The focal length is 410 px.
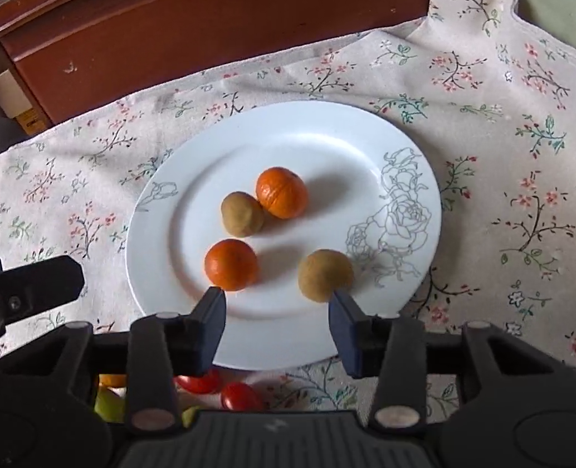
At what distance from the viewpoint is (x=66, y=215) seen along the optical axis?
0.323 m

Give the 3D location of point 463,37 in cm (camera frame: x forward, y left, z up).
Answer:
(31.5, -15.8, 17.2)

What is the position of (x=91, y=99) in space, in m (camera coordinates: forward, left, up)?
(0.377, 0.203, 0.136)

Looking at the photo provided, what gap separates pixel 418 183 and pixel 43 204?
32.2cm

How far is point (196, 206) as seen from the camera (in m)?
0.285

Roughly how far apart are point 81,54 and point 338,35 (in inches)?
9.74

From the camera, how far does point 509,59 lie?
27.2cm

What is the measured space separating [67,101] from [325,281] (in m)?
0.338

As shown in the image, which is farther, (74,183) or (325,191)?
(74,183)

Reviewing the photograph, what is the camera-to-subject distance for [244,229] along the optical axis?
251mm

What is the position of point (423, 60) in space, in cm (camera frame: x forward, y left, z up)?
(32.0, -11.8, 14.7)

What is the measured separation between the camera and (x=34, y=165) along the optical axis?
37.8 cm

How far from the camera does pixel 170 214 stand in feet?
0.919

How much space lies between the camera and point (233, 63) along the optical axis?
14.42 inches

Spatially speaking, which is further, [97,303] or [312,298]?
[97,303]

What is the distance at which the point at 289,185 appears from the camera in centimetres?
24.6

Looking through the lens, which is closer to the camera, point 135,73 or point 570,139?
point 570,139

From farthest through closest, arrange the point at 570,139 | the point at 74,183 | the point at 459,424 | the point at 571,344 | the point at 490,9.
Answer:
the point at 74,183 > the point at 490,9 > the point at 570,139 > the point at 571,344 > the point at 459,424

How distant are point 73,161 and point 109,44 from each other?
11.7 centimetres

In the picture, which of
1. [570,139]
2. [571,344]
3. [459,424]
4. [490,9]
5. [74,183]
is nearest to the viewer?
[459,424]

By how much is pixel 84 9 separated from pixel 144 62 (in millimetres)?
81

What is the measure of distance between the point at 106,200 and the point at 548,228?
32.6 cm

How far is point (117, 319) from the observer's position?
0.250 m
